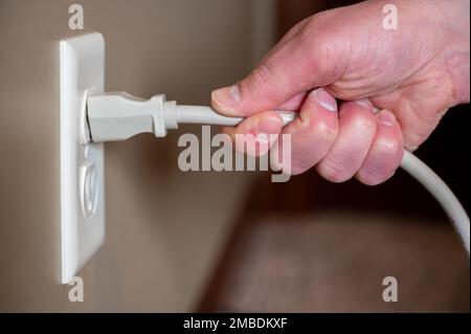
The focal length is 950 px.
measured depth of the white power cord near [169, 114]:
45 cm
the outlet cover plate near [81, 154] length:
11 cm
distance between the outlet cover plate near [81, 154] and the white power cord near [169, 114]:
5 cm
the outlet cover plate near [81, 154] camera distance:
44 cm
